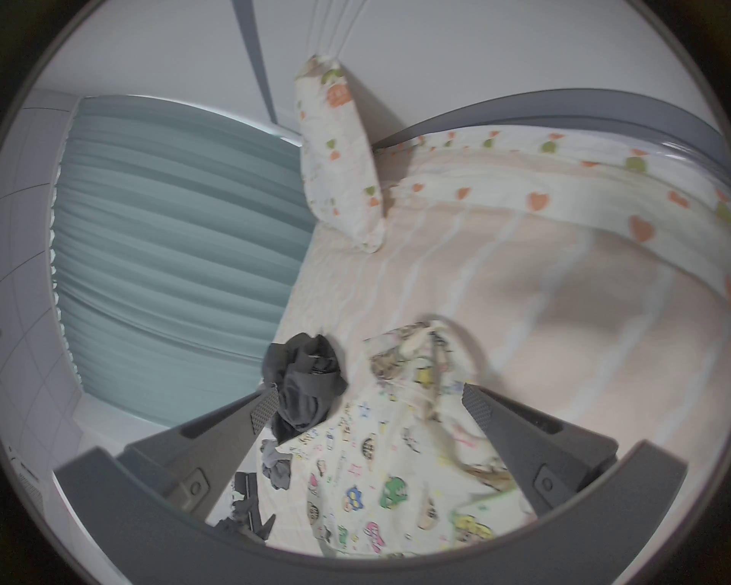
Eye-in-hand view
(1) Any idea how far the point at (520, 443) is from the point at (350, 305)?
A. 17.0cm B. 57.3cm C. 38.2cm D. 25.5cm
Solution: C.
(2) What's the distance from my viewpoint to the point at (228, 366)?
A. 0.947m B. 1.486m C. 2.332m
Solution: B.
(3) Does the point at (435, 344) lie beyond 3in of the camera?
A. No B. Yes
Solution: B.
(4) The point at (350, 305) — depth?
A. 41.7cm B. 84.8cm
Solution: A.
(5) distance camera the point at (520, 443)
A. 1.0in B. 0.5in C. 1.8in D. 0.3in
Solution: C.
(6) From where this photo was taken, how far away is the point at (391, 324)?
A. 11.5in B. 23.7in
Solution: A.
